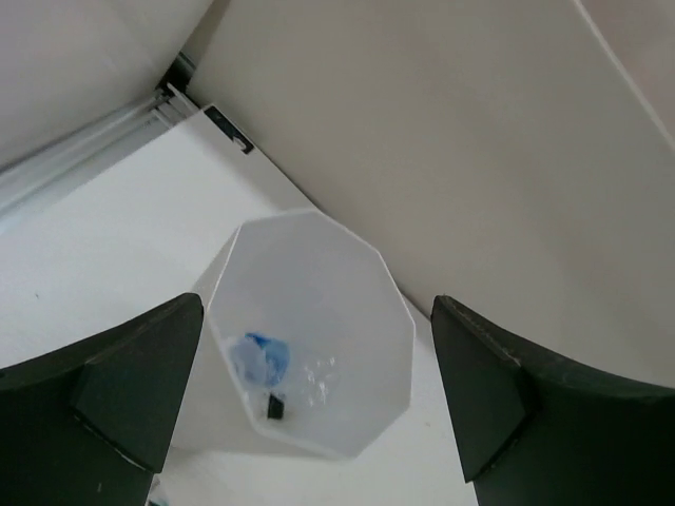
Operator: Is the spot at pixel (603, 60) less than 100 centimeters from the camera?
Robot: Yes
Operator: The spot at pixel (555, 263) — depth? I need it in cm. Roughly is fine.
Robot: 70 centimeters
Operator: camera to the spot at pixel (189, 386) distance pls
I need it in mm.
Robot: 329 millimeters
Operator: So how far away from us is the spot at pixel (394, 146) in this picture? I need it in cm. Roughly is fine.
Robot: 68 centimeters
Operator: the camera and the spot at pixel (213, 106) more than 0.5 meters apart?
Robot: Yes
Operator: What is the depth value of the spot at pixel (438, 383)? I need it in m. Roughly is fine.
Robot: 0.86 meters
